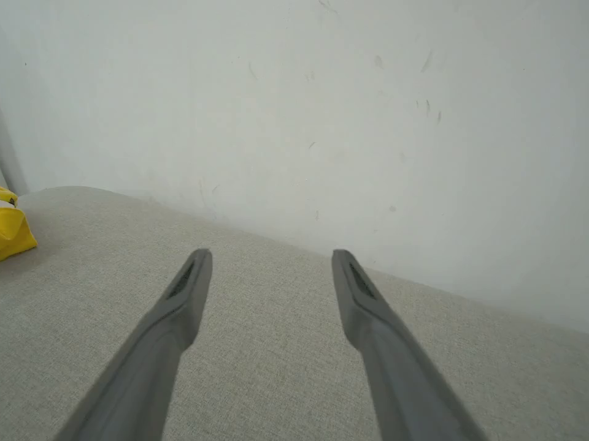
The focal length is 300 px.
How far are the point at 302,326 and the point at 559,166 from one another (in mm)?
400

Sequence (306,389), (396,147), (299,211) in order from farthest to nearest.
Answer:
(299,211), (396,147), (306,389)

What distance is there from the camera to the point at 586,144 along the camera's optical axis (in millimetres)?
392

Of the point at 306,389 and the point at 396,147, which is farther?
the point at 396,147

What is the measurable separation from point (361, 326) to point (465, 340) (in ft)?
1.016

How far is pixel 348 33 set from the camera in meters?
0.433

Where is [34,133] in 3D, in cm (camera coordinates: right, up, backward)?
(-74.9, 25.2, -80.6)

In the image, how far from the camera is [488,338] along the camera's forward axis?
1.105 feet

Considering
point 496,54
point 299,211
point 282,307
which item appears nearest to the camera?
point 282,307

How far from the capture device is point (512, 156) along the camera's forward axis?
0.427m

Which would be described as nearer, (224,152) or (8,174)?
(224,152)

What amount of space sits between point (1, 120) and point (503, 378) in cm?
130.3

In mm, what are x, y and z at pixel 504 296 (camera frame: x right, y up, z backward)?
(343, -126, -514)

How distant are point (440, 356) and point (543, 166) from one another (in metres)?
0.306

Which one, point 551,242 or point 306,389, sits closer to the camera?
point 306,389

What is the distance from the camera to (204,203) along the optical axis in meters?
0.673

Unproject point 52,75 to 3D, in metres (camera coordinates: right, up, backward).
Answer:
(-0.587, 0.354, -0.680)

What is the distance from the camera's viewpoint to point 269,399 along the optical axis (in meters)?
0.230

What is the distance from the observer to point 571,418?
0.847 ft

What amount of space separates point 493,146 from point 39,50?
0.962 metres

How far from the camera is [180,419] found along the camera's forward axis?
0.208 m

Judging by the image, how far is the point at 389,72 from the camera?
43.6 cm

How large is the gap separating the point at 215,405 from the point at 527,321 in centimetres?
38.2
